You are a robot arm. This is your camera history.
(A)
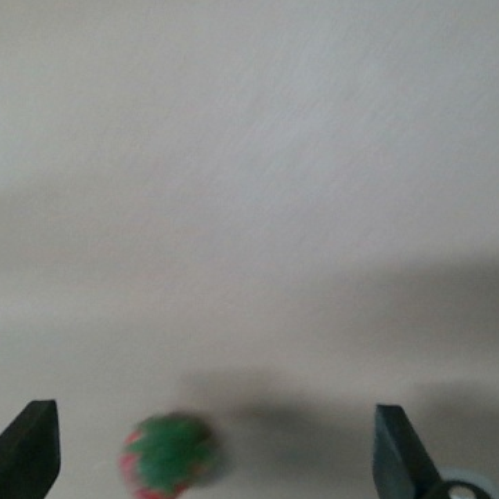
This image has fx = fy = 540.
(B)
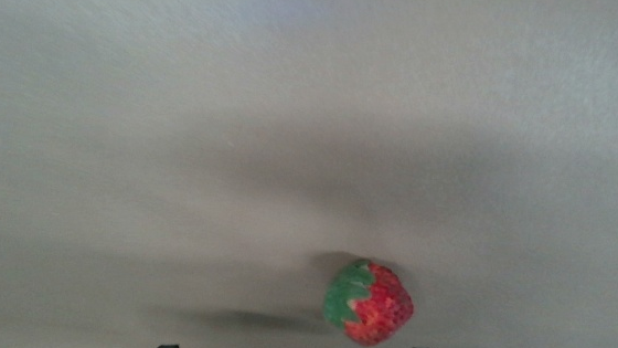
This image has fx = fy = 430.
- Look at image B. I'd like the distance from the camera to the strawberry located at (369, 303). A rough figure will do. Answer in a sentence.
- That's 6 inches.
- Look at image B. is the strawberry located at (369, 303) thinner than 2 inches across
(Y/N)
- Y
